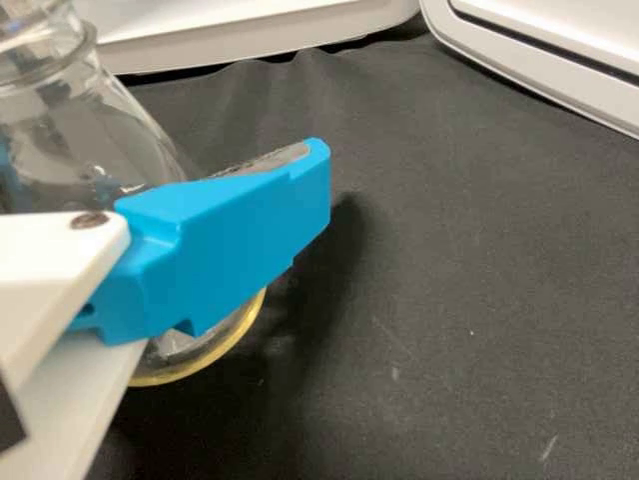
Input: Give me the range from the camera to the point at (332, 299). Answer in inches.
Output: 6.9in, roughly.
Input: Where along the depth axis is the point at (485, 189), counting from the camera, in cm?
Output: It's roughly 20.2cm from the lens.
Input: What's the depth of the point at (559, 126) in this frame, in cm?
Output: The point at (559, 126) sits about 22.2cm away.
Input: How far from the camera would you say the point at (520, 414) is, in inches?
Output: Its depth is about 5.5in.
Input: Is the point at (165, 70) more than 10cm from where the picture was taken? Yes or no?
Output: Yes
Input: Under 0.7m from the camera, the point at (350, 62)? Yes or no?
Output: Yes
